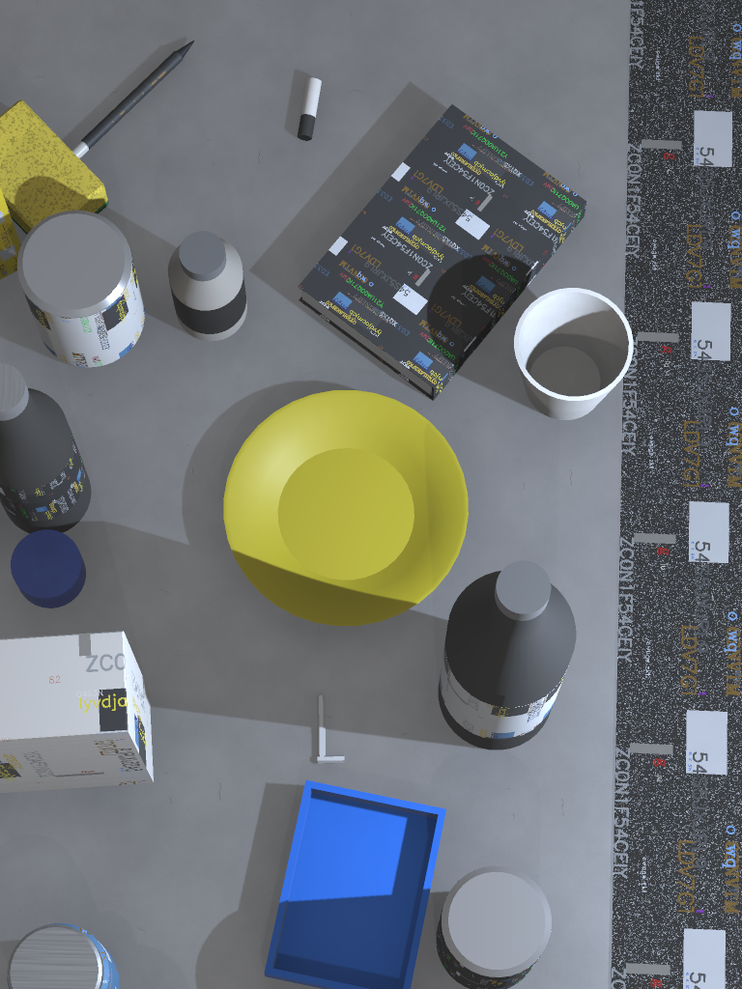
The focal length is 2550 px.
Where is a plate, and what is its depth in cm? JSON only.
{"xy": [346, 508], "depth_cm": 170.7}
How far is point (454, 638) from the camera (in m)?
1.49
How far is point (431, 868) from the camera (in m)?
1.62
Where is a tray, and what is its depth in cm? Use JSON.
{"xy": [355, 890], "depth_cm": 164.0}
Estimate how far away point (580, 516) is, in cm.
171.0
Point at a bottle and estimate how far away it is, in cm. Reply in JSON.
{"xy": [505, 657], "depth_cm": 145.9}
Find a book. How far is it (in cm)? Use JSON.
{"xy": [442, 251], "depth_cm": 173.1}
